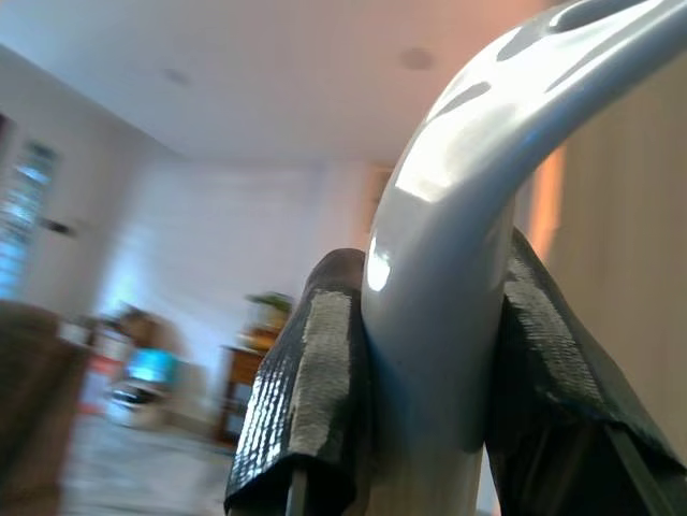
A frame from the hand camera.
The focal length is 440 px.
I'd like the distance from the camera to the point at column 631, row 253.
a: 2504 mm
b: 1398 mm
c: 4484 mm
d: 781 mm
Answer: d
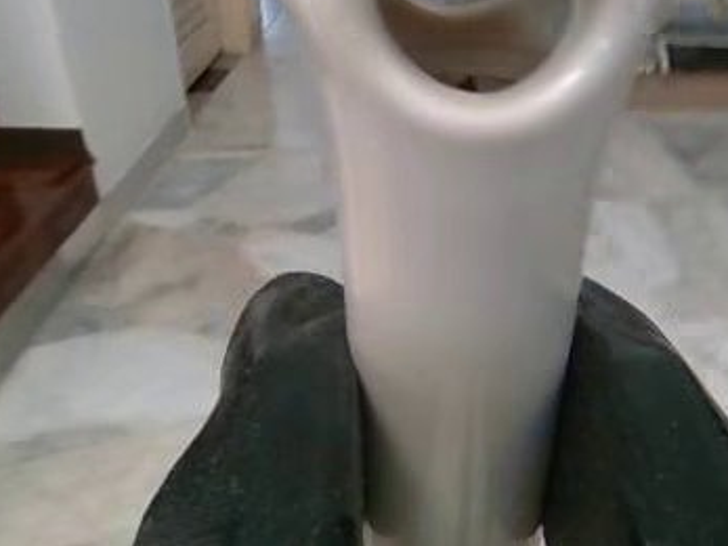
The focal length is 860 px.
I'd like the distance from the camera to the point at column 544, row 173.
a: 18 mm
b: 62 mm
c: 41 mm
d: 27 mm
Answer: b
